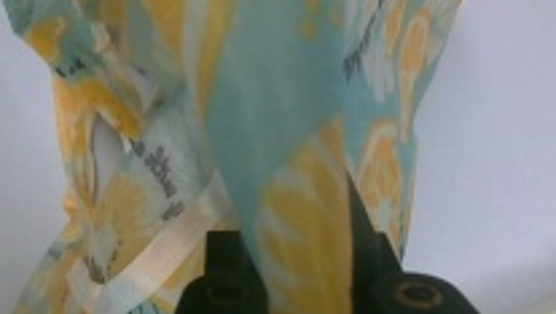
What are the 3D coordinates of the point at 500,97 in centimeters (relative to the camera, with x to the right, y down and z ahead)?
(11.5, -3.0, 31.1)

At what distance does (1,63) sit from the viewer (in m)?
0.322

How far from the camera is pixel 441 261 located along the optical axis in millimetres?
310

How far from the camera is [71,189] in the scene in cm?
31.5

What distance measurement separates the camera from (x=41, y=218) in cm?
32.0

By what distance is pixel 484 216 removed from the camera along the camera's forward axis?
31.1 centimetres

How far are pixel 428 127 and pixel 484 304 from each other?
0.096 metres

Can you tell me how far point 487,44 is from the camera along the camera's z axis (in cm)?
31.1

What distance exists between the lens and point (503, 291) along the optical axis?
30.9 centimetres

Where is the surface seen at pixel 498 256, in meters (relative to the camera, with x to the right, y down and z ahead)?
(0.113, 0.052, 0.310)

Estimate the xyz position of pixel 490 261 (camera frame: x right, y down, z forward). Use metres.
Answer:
(0.109, 0.054, 0.310)

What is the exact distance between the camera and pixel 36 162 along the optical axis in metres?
0.320

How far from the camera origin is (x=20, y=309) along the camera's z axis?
0.319 meters
